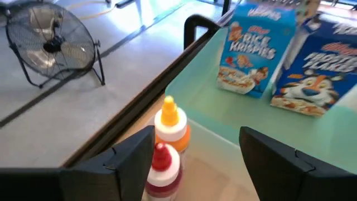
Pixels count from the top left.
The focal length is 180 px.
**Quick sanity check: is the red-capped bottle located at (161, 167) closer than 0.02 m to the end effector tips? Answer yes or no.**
No.

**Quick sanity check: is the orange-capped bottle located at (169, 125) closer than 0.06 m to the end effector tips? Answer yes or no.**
Yes.

